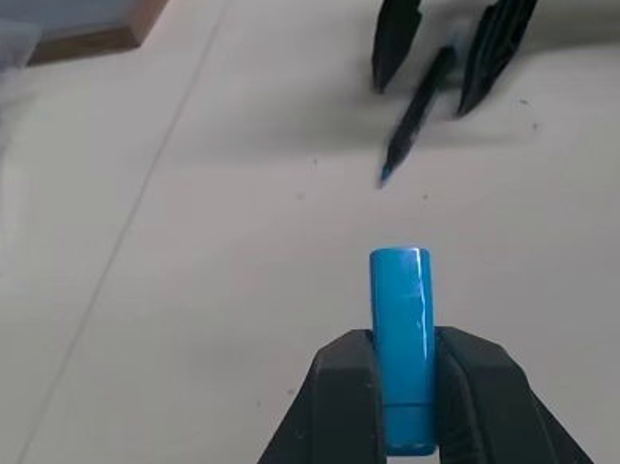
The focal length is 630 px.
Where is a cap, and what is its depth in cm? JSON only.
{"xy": [401, 334], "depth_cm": 9.6}
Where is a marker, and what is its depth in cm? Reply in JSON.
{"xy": [414, 108], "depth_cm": 33.1}
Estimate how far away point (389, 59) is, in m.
0.342
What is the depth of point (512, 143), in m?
0.297
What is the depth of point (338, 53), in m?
0.392
